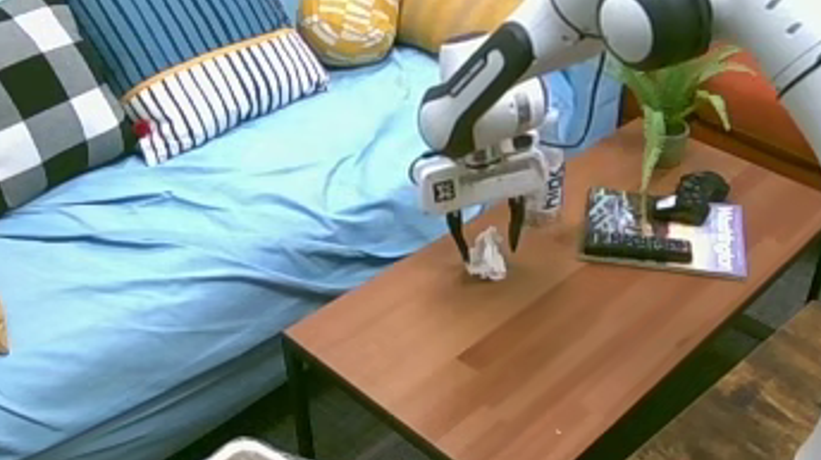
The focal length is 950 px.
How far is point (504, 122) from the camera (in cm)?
123.4
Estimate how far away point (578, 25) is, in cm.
103.8
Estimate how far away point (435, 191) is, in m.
1.38
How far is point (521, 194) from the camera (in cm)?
143.2
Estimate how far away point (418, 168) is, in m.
1.38
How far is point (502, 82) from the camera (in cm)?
110.8
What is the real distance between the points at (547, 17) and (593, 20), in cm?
5.8
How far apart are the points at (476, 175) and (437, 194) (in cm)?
6.3
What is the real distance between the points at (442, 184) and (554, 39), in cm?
38.0
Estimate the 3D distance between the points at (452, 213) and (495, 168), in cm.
9.3
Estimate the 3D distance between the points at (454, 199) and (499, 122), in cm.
20.2
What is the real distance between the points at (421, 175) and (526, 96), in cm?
21.3
